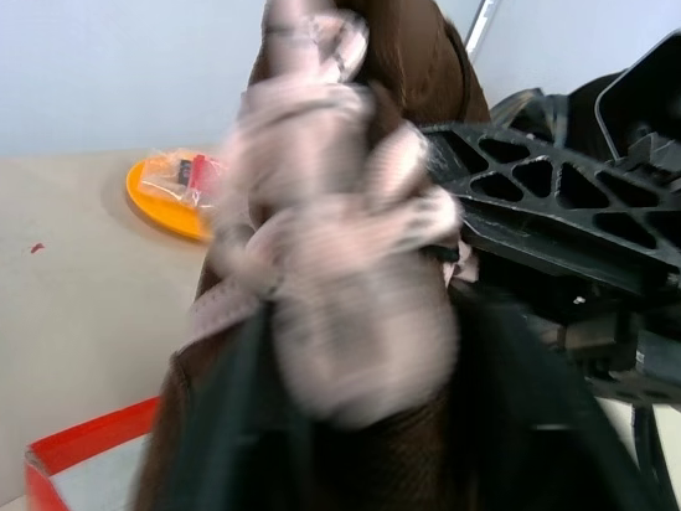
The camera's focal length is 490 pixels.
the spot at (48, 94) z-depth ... 59 cm
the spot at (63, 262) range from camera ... 41 cm
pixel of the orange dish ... (165, 211)
